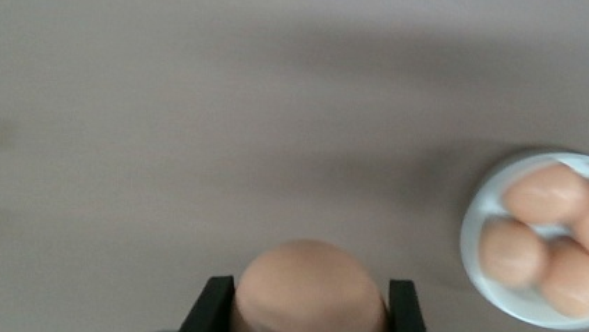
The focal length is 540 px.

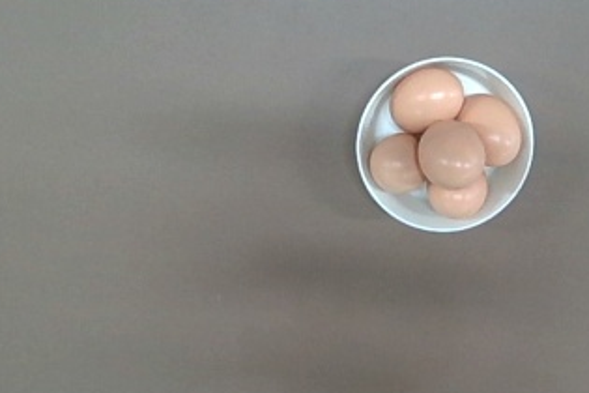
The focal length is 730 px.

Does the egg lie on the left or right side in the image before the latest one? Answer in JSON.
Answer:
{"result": "right"}
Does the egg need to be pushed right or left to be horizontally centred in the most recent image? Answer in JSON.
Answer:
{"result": "left"}
